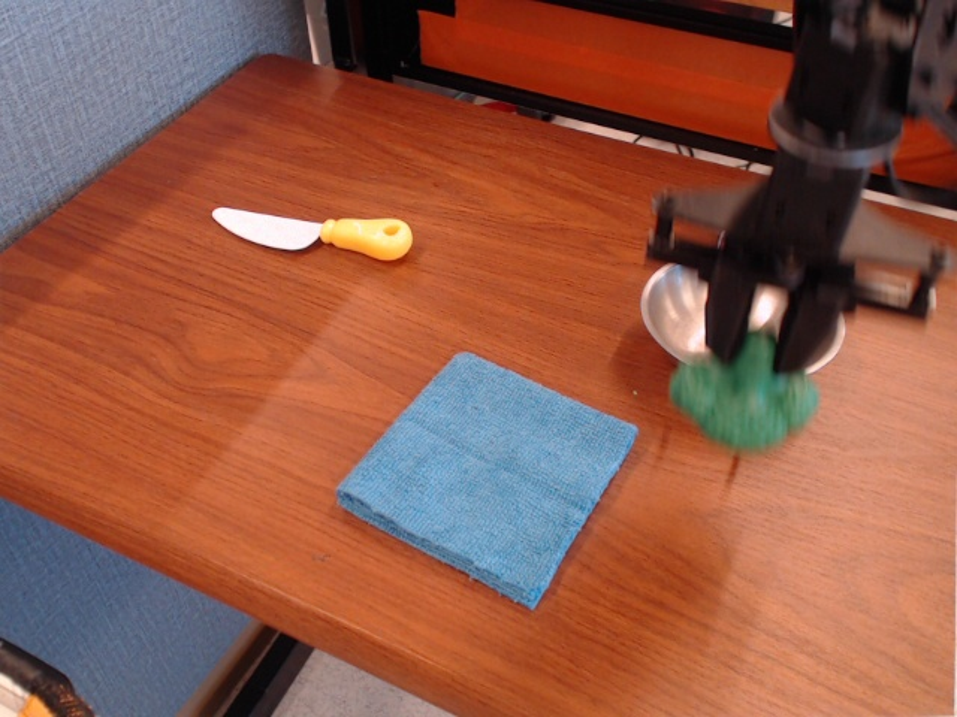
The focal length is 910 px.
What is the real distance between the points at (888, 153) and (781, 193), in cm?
3.5
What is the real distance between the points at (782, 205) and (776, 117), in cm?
3.0
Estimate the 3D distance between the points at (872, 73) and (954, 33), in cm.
2.4
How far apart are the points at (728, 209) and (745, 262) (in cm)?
2.1
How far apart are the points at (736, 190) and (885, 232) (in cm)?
5.3
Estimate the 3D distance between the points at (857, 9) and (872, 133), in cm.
3.6
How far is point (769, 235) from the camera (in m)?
0.312
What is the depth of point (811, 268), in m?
0.331
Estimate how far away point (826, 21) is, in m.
0.258
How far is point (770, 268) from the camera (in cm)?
33.2
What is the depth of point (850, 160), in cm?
27.2
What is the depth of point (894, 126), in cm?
28.0
